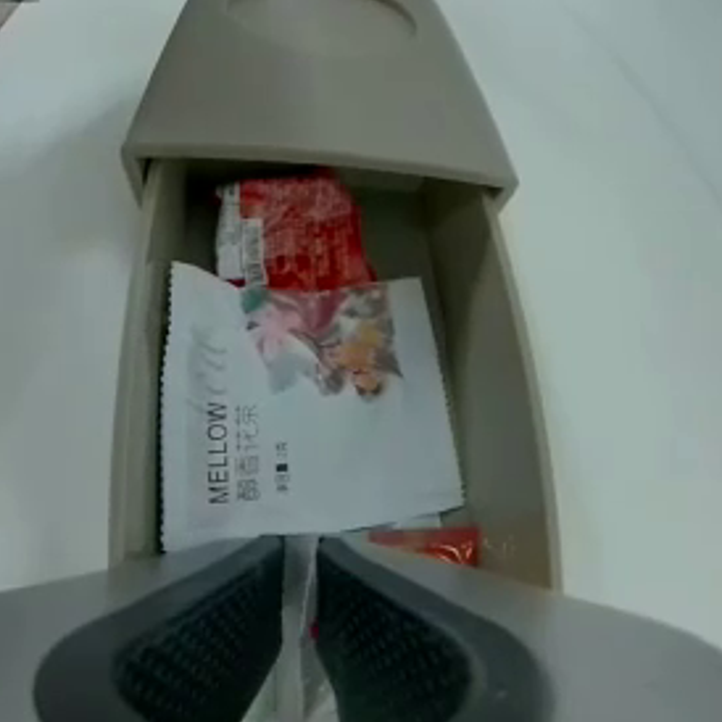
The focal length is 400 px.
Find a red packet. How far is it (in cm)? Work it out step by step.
Position in the image: (293, 233)
Edge pixels: (214, 245), (360, 225)
Span in the image = √((360 - 214)² + (245 - 225)²) = 147 px
Actual span ≈ 5.6 cm
Depth = focal length · actual span / span in the image = 400 · 5.6 / 147 = 15.2 cm
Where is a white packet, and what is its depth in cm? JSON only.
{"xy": [304, 415], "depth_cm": 11.8}
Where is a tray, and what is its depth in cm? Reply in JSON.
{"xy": [322, 75], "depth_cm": 11.8}
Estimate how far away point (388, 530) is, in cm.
11.9
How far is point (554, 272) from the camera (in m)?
0.18
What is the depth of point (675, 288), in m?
0.20
